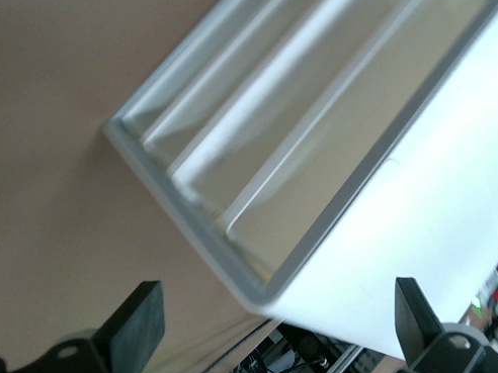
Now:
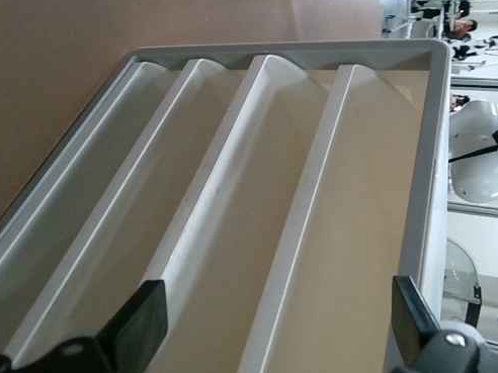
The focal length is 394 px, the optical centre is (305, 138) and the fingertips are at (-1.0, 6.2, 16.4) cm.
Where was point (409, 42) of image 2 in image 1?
out of view
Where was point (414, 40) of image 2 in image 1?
out of view
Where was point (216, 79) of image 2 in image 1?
out of view
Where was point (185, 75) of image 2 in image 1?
out of view
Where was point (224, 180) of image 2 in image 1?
[303, 48]
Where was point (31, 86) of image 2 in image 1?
out of view
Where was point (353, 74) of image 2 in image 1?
out of view
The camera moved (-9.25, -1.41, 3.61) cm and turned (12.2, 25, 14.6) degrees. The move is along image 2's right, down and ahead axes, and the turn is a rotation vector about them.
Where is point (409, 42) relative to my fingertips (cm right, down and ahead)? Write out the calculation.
Same point in image 1: out of view, so can't triangulate
Depth by eye ~ 26.9 cm
Right of the camera = (x - centre x) * depth / focal length = (409 - 305) * 26.9 / 394 = 7.1 cm
Down from the camera = (y - centre y) * depth / focal length = (42 - 138) * 26.9 / 394 = -6.6 cm
Offset = (right, down, depth) - fingertips = (7.1, -6.6, 26.9) - (-1.0, 6.2, 16.4) = (8.1, -12.8, 10.5) cm
Between the fingers? no
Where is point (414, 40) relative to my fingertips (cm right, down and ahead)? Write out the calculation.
Same point in image 1: out of view, so can't triangulate
Depth by eye ~ 27.0 cm
Right of the camera = (x - centre x) * depth / focal length = (414 - 305) * 27.0 / 394 = 7.5 cm
Down from the camera = (y - centre y) * depth / focal length = (40 - 138) * 27.0 / 394 = -6.7 cm
Offset = (right, down, depth) - fingertips = (7.5, -6.7, 27.0) - (-1.0, 6.2, 16.4) = (8.5, -12.9, 10.6) cm
Between the fingers? no
